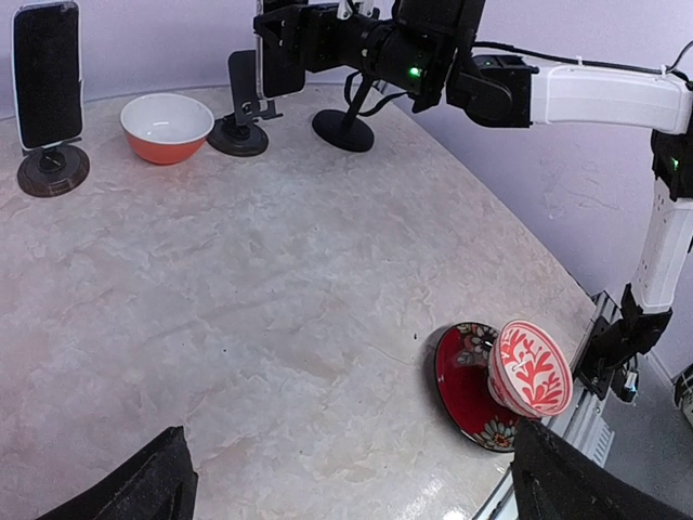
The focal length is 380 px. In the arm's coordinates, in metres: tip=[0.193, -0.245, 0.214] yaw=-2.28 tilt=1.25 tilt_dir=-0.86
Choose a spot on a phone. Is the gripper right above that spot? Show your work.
Phone: pixel (47, 67)
Going straight down, the gripper lands at: (241, 510)
Gap right in the picture ≈ -0.285 m
Gap up in the picture ≈ 0.286 m
Picture right, in the arm's axes = (cos(yaw), sin(yaw)) = (cos(-2.28), sin(-2.28)) = (-0.651, -0.759)
Picture up, in the arm's axes = (-sin(yaw), cos(yaw)) = (0.759, -0.651)
Move = gap right · picture right + gap up · picture up = -0.285 · (-0.651, -0.759) + 0.286 · (0.759, -0.651) = (0.403, 0.030) m
New position = tip + move = (0.193, -0.245) + (0.403, 0.030) = (0.596, -0.215) m
Distance to move = √(0.403² + 0.030²) = 0.404 m
Lined up (within 0.02 m)? 0.404 ≥ 0.02, so no
